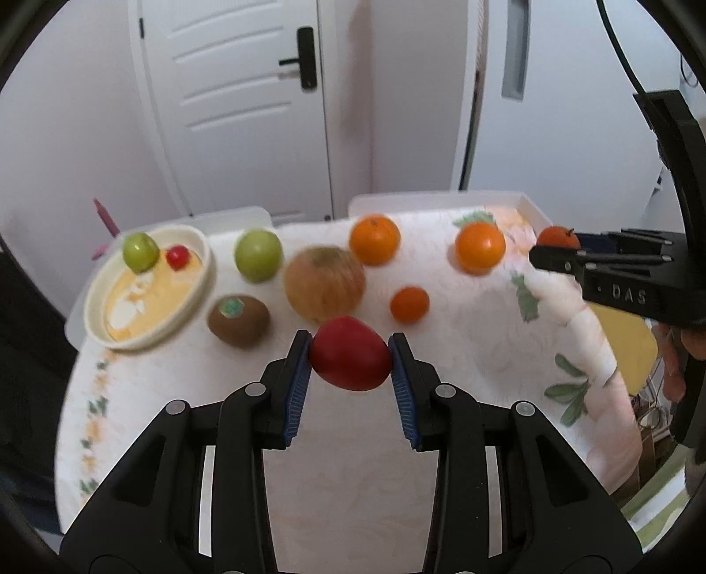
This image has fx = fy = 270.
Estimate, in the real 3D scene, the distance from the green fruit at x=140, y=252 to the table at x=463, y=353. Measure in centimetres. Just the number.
39.0
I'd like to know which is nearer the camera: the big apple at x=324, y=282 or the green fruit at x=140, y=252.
big apple
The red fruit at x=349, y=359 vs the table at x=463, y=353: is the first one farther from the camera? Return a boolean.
false
